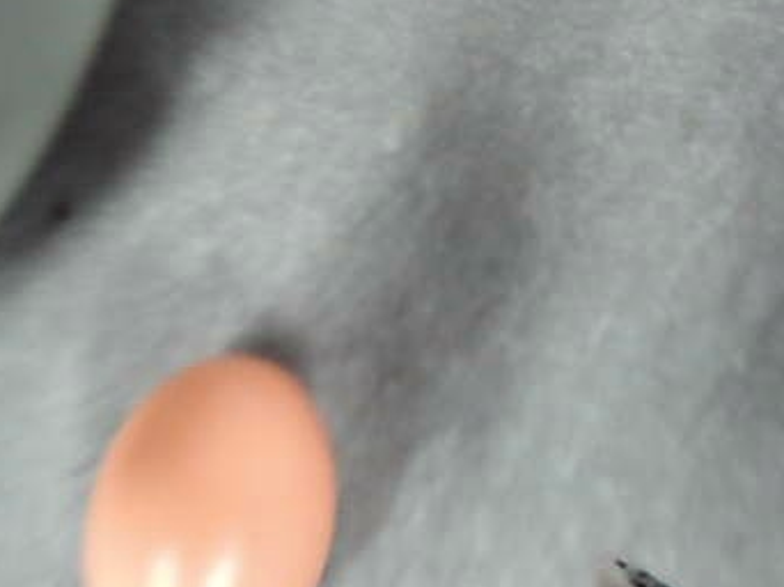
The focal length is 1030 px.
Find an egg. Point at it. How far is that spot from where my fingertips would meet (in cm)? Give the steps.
Where the fingertips would meet: pixel (260, 581), depth ≈ 13.4 cm
Egg: pixel (209, 521), depth ≈ 16.9 cm
Forward = object depth - fingertip depth = 16.9 - 13.4 = 3.5 cm
Right of the fingertips ≈ -0.8 cm
Down from the fingertips ≈ -0.3 cm
Straight-line distance = sqrt(forward^2 + right^2 + down^2) = sqrt(3.5^2 + (-0.8)^2 + (-0.3)^2) = 3.6 cm
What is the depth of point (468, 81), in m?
0.20
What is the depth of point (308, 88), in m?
0.21
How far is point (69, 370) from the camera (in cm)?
21.3
